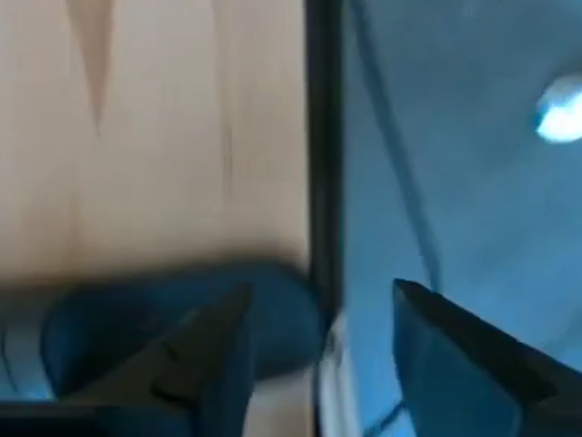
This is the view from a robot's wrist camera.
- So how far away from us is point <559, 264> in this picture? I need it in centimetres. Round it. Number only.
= 111
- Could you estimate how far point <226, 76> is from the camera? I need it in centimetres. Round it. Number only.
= 31
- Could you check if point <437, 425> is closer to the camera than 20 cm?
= Yes
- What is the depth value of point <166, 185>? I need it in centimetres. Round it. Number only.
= 32
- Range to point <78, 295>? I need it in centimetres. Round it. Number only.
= 31
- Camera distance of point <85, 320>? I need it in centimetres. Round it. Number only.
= 30
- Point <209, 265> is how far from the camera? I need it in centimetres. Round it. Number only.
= 33
